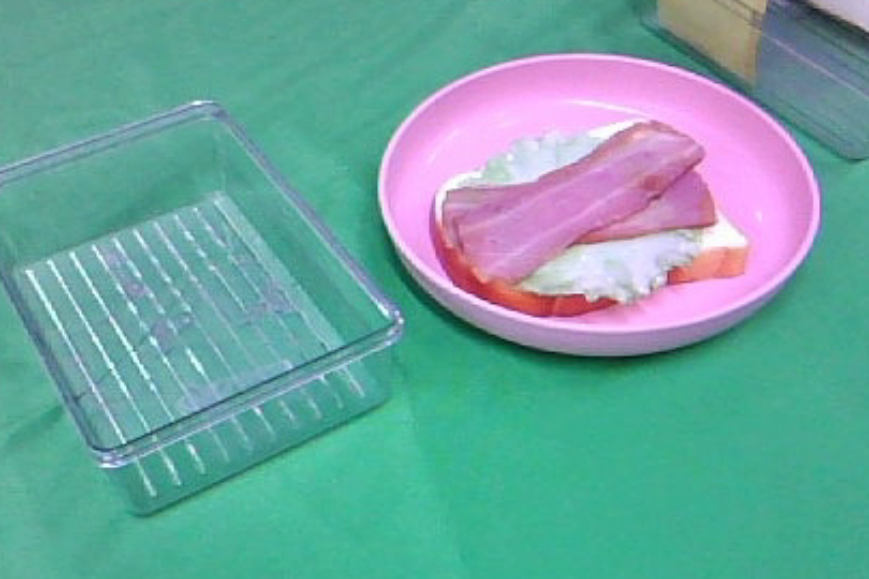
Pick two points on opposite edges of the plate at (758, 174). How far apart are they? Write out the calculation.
True size ≈ 20.9 cm
Edges: (380, 204), (818, 204)
Size in pixels = 818 - 380 = 438 px
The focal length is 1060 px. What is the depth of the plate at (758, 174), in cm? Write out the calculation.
Distance from the camera = focal length × true size / size in pixels = 1060 × 20.9 / 438 = 50.6 cm
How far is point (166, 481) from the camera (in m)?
0.43
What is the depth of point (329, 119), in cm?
60.7
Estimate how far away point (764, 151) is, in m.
0.54
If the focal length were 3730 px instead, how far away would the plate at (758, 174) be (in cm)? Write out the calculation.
Distance from the camera = focal length × true size / size in pixels = 3730 × 20.9 / 438 = 178.0 cm
